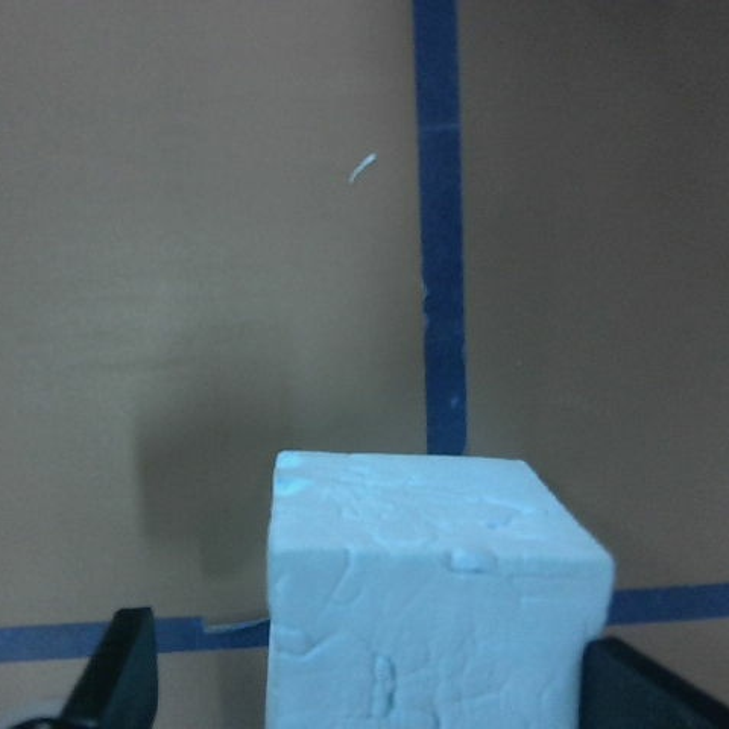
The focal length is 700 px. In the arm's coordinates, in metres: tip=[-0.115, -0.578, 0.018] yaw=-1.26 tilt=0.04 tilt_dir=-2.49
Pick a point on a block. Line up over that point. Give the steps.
Block: at (436, 593)
Going straight down, the gripper lands at: (364, 619)
Gap right in the picture ≈ 0.009 m
Gap up in the picture ≈ 0.024 m
Picture right, in the arm's axes = (cos(yaw), sin(yaw)) = (cos(-1.26), sin(-1.26)) = (0.306, -0.952)
Picture up, in the arm's axes = (-sin(yaw), cos(yaw)) = (0.952, 0.306)
Move = gap right * picture right + gap up * picture up = 0.009 * (0.306, -0.952) + 0.024 * (0.952, 0.306) = (0.026, -0.001) m
New position = tip + move = (-0.115, -0.578) + (0.026, -0.001) = (-0.089, -0.579) m
Distance to move = sqrt(0.026^2 + (-0.001)^2) = 0.026 m
Lined up before the move (within 0.02 m)? 0.026 >= 0.02, so no
